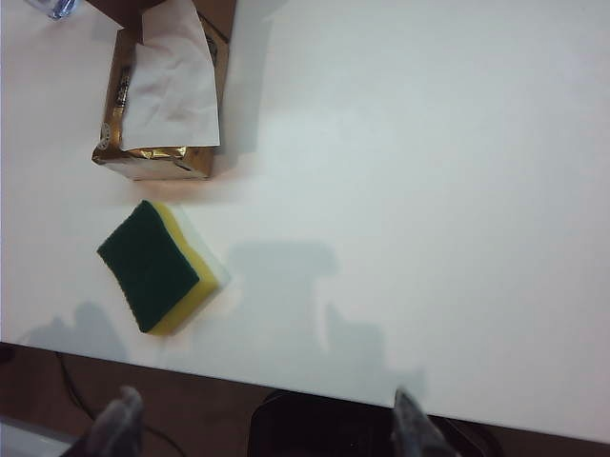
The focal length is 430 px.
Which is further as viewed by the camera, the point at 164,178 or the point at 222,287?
the point at 164,178

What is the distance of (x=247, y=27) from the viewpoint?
427 mm

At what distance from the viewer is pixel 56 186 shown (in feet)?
1.638

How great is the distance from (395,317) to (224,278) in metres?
0.154

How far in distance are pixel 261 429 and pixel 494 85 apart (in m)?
0.925

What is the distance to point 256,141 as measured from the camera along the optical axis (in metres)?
0.396

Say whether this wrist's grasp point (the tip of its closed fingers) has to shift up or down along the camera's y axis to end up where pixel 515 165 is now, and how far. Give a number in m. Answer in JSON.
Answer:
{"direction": "up", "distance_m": 0.080}

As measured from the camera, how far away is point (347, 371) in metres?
0.322

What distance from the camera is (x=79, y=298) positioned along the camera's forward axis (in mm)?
450

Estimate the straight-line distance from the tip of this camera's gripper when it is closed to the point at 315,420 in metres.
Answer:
0.952

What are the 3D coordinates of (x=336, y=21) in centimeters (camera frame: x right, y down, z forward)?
(2.3, -18.3, 38.6)

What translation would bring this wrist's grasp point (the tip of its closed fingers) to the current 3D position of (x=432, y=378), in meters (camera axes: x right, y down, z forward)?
(0.092, 0.066, 0.201)

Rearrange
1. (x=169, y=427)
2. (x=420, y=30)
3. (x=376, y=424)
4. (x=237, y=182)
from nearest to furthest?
(x=420, y=30)
(x=237, y=182)
(x=376, y=424)
(x=169, y=427)

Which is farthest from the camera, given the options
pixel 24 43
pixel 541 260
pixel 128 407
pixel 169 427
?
pixel 169 427

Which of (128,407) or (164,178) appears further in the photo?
(164,178)

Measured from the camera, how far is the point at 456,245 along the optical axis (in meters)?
0.308

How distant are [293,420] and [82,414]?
0.876 m

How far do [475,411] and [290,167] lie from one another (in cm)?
23.2

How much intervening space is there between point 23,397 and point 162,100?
1.691 meters

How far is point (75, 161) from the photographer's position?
19.46 inches

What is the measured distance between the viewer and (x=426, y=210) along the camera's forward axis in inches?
12.62

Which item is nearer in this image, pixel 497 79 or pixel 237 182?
pixel 497 79

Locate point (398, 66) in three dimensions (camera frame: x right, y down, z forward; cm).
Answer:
(7.2, -13.1, 35.3)

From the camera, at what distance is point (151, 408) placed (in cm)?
133.6

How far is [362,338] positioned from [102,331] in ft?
0.872

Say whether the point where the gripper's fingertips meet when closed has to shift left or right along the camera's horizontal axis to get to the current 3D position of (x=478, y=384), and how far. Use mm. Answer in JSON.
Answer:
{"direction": "right", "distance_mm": 119}

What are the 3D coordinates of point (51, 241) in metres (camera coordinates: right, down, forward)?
(-0.287, 0.016, 0.484)
